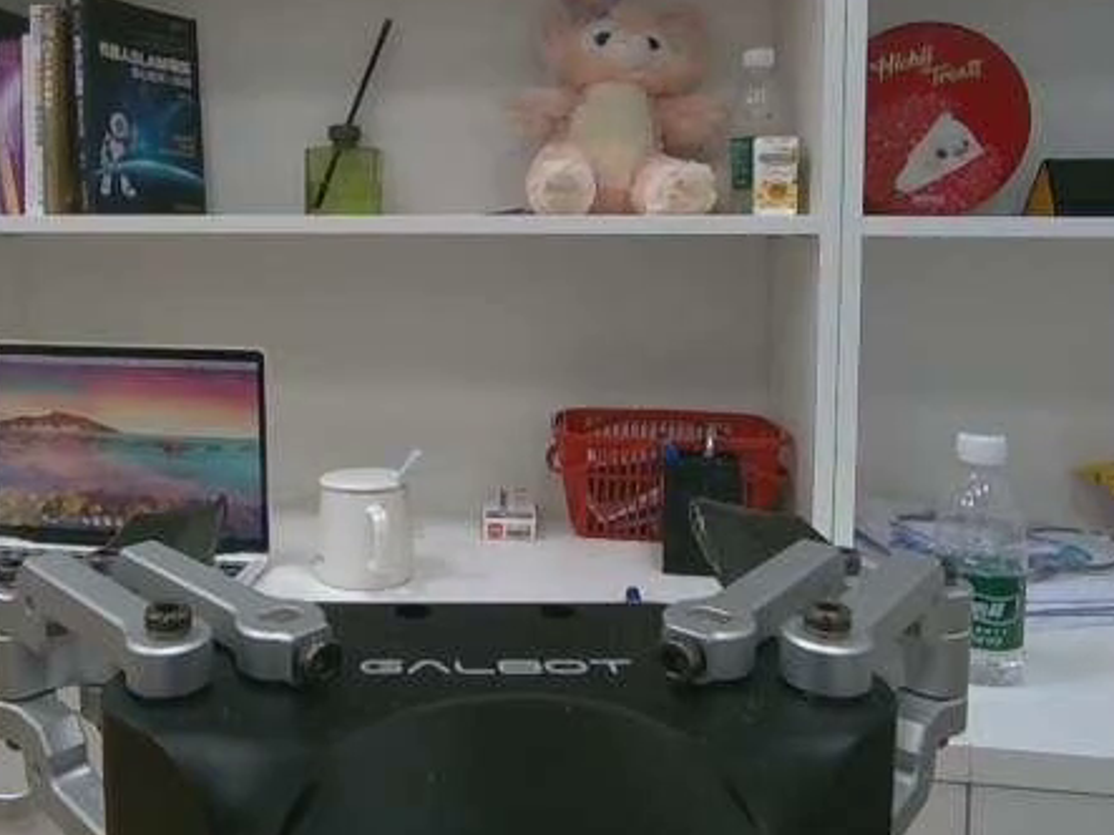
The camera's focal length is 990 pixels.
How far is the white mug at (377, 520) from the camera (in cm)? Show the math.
Real size ≈ 8.3 cm
Edges: (321, 519), (411, 521)
Size in the image = √((411 - 321)² + (521 - 519)²) = 90 px
Distance from the camera = focal length × real size / size in the image = 990 × 8.3 / 90 = 91.3 cm
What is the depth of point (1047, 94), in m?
1.124
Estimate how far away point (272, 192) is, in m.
1.268
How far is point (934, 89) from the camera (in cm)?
107.2
